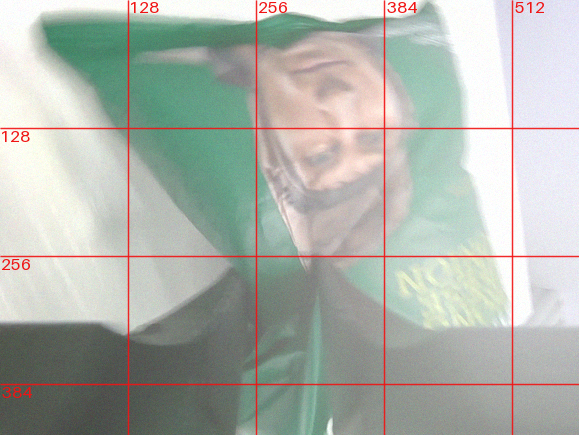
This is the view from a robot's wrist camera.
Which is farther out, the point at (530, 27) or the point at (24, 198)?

the point at (530, 27)

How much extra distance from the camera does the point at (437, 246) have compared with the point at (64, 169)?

3.3 cm

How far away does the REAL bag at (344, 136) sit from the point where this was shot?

13.2 cm

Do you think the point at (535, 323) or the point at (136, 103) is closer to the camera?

the point at (136, 103)

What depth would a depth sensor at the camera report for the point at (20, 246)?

12.9 cm

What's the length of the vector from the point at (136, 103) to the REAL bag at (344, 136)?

7.8 cm

